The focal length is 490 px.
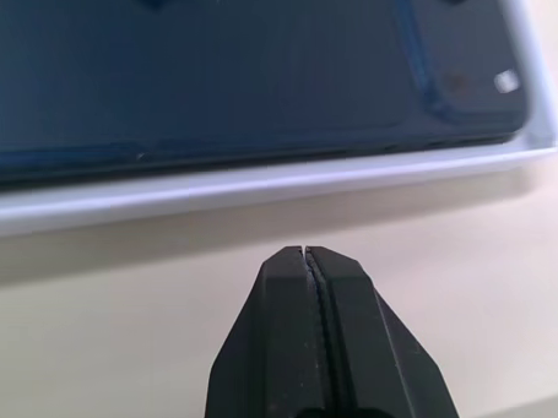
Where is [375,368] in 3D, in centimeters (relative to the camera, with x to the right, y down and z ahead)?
(1.2, 2.1, 6.2)

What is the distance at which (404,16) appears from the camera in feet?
0.49

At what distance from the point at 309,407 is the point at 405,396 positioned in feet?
0.04

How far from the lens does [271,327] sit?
6.7 cm

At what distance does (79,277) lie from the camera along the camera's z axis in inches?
4.41

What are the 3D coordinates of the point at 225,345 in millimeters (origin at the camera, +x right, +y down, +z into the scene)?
(-8, 20, 70)

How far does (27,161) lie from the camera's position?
100 millimetres

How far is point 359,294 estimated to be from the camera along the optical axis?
0.07 meters

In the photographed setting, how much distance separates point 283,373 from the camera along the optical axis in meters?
0.06

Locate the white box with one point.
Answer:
(242,188)

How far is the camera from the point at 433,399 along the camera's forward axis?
0.06 m

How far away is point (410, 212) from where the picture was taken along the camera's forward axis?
152 mm
